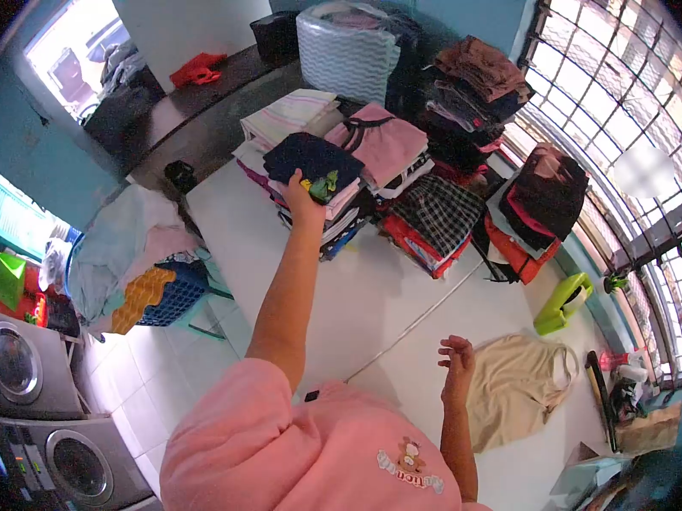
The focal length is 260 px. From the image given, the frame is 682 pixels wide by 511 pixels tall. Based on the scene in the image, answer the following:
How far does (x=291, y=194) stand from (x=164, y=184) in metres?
0.59

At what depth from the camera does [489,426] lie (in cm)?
46.6

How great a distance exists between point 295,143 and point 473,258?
0.51m

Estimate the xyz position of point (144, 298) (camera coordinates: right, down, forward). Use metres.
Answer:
(-0.579, 0.124, 0.601)

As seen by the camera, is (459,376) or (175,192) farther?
(175,192)

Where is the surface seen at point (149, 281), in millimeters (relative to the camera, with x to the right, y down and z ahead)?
(-532, 70, 580)

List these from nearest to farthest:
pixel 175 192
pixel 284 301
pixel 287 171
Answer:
pixel 284 301 < pixel 287 171 < pixel 175 192

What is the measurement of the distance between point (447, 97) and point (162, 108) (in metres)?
0.92

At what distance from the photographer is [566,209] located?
35.5cm

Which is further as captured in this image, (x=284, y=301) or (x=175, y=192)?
(x=175, y=192)

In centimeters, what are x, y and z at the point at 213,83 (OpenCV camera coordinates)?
(-47.2, -63.6, 72.3)

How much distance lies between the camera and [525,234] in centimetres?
46.0

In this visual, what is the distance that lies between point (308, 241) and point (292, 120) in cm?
35.7

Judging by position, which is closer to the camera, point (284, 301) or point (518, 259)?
point (284, 301)

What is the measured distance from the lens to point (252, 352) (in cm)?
33.5

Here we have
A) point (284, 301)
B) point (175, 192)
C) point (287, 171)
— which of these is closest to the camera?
point (284, 301)

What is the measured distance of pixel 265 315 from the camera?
1.203 feet

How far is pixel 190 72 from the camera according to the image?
71.2 cm

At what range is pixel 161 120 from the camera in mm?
662

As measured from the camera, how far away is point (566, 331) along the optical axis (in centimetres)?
48.2

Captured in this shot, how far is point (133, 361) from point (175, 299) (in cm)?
103.9

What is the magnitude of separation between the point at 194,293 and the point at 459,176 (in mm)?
977

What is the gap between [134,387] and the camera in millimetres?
1137
